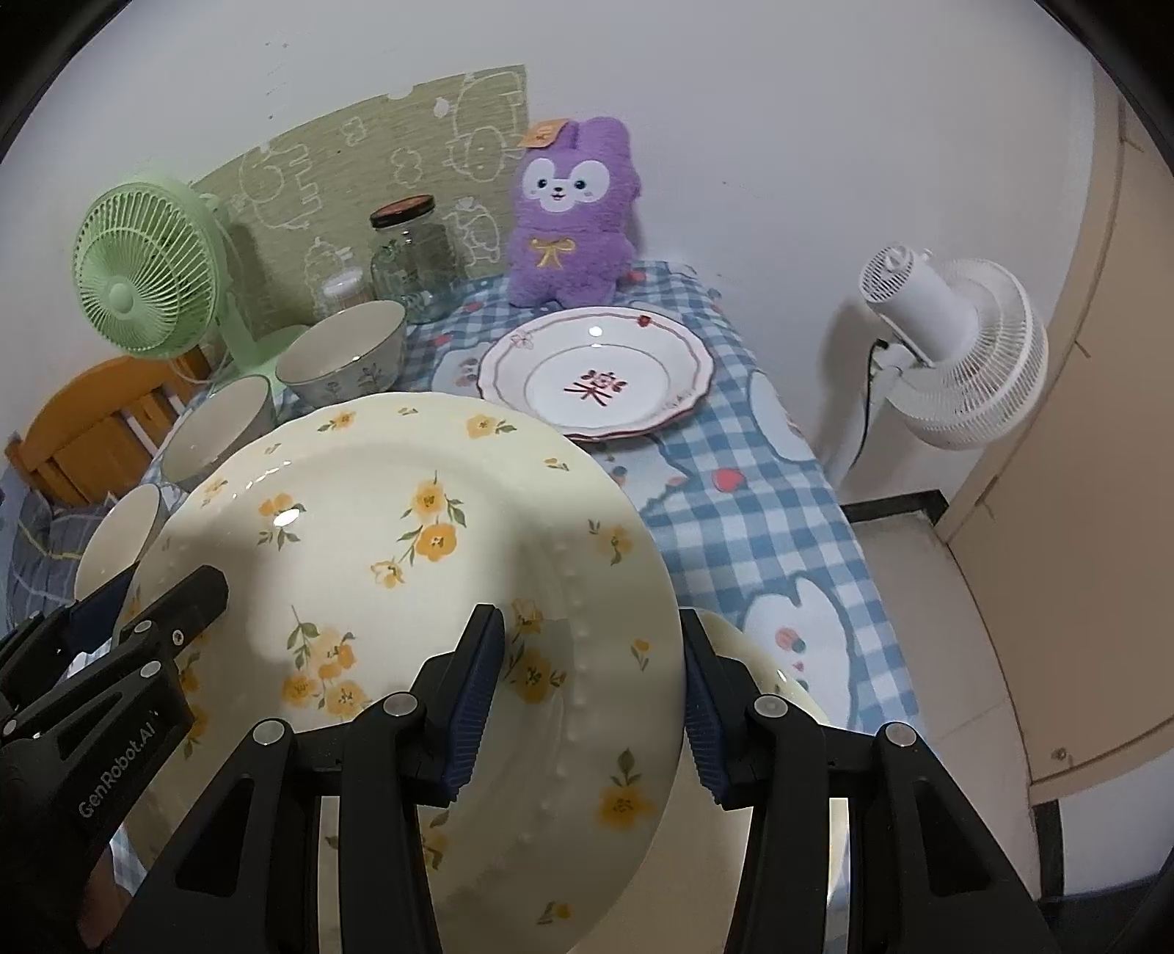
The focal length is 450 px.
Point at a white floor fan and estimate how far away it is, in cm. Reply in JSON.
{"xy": [939, 312], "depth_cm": 37.7}
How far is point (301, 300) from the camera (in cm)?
49.0
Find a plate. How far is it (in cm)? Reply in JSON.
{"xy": [593, 372], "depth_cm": 36.4}
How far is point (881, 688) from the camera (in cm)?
19.0
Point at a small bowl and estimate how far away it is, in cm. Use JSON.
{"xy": [328, 356], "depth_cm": 36.4}
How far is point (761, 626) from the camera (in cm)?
22.4
